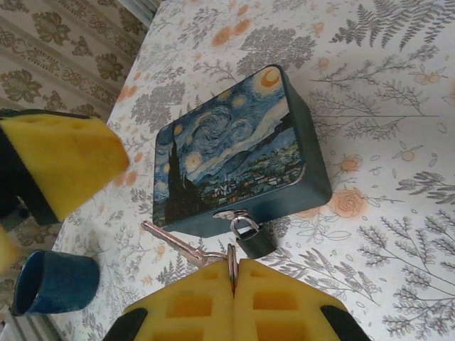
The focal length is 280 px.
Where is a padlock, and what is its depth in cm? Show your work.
Pixel: (254, 241)
Edge pixels: (236, 217), (266, 254)
Apparent span = sqrt((266 - 236)**2 + (254 - 217)**2) = 48 px
True span ~ 4.9 cm
Depth = focal length * true span / apparent span = 280 * 4.9 / 48 = 28.6 cm
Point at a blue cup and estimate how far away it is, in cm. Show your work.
Pixel: (57, 282)
Edge pixels: (17, 281), (95, 291)
Apparent span = sqrt((95 - 17)**2 + (291 - 281)**2) = 79 px
True span ~ 11.4 cm
Depth = focal length * true span / apparent span = 280 * 11.4 / 79 = 40.4 cm
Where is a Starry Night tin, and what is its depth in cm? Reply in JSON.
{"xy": [244, 152], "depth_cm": 25.1}
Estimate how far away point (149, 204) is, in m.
0.430
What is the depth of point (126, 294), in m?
0.390
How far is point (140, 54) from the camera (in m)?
0.642
